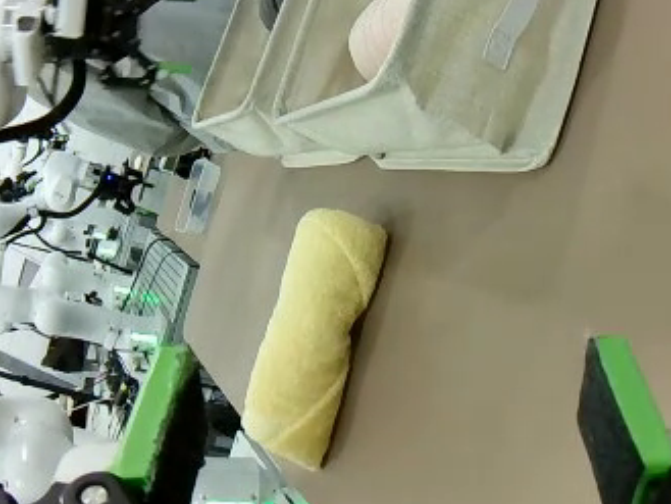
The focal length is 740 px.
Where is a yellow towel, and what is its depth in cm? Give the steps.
Pixel: (337, 249)
Edges: (276, 454), (347, 215)
Span in the image = sqrt((347 - 276)^2 + (454 - 215)^2) = 249 px
True span ≈ 21.1 cm
Distance = focal length * true span / span in the image = 740 * 21.1 / 249 = 62.7 cm
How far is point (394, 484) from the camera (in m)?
0.511
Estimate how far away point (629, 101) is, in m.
0.427
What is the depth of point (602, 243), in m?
0.411
